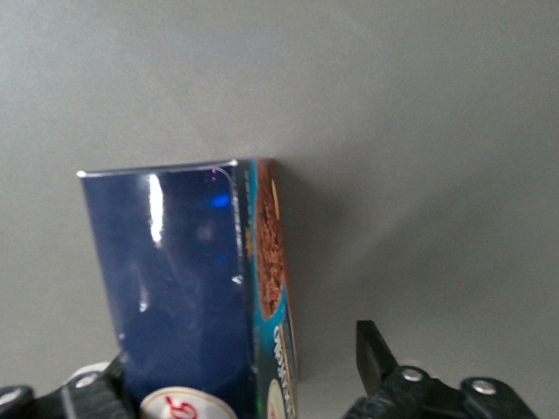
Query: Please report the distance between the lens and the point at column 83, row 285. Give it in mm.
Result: 233 millimetres.
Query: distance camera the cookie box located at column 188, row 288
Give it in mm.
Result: 97 millimetres.
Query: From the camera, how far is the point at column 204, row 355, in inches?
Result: 3.9 inches.
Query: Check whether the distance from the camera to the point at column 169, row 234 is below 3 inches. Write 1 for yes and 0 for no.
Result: 0
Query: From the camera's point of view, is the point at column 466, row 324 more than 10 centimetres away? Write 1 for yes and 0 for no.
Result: 1
